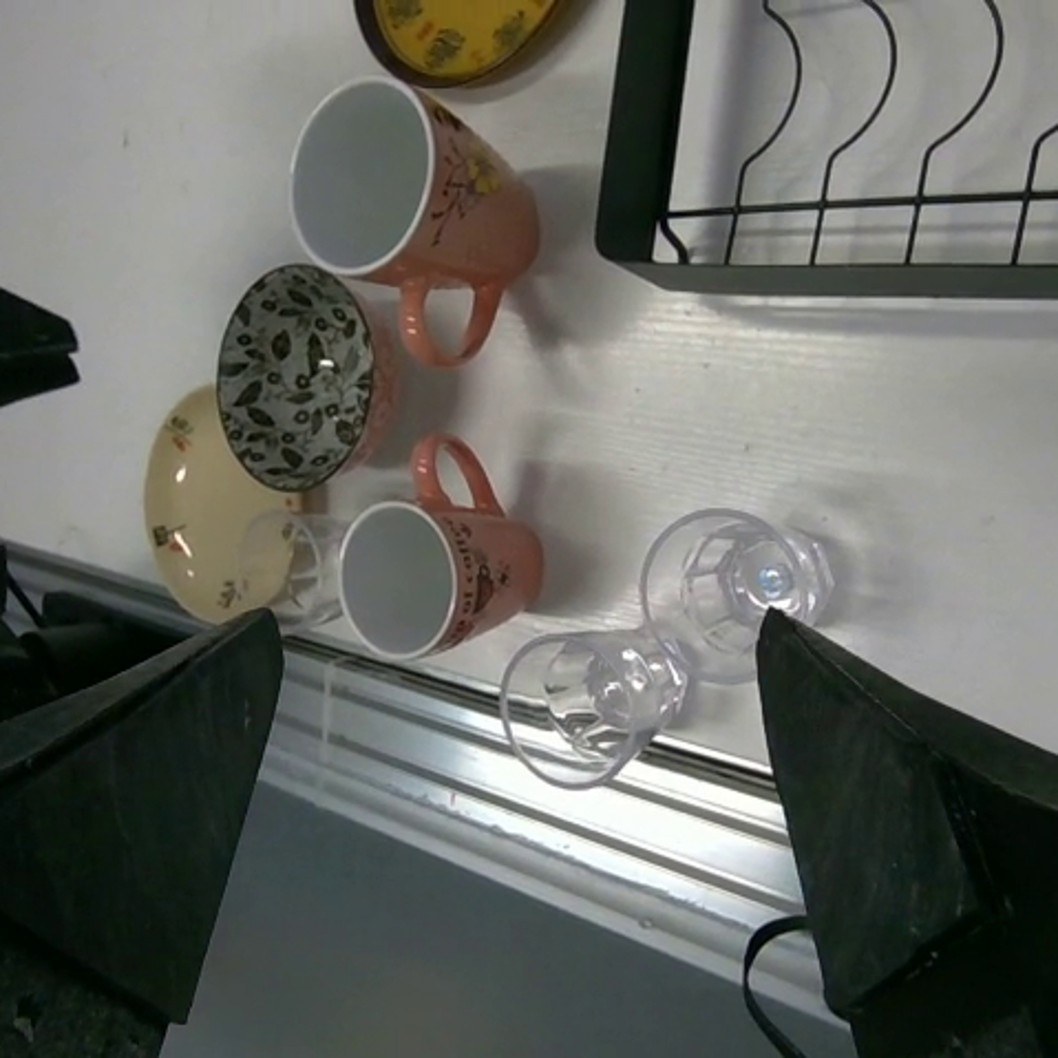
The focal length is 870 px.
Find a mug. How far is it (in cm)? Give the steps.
Location: (378, 144)
Opposite edges: (309, 118), (500, 296)
Apparent size = √((500 - 309)² + (296 - 118)²) = 261 px
Real size ≈ 11.3 cm
Distance = focal length × real size / apparent size = 870 × 11.3 / 261 = 37.7 cm
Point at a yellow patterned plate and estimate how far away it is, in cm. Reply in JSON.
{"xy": [431, 43], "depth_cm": 45.5}
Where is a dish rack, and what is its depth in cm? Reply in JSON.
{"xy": [961, 149], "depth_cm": 32.1}
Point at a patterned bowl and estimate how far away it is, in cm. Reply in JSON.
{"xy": [310, 374], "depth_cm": 45.1}
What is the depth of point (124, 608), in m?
0.628
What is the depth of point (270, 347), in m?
0.463
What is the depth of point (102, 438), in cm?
64.1
